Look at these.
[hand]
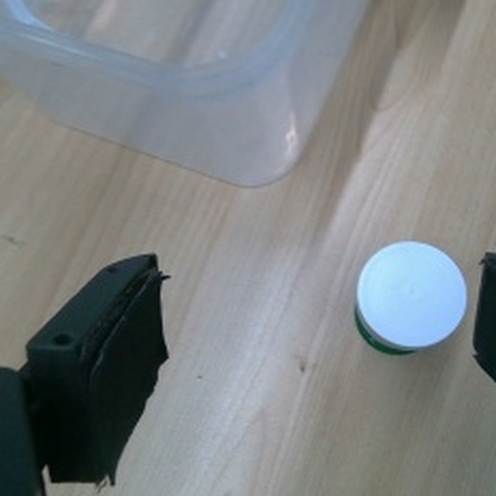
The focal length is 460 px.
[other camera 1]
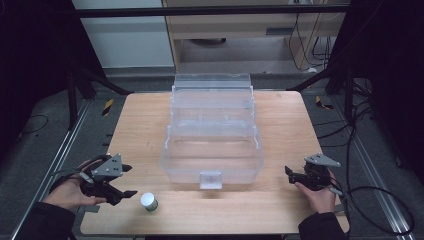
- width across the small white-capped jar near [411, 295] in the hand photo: 40 millimeters
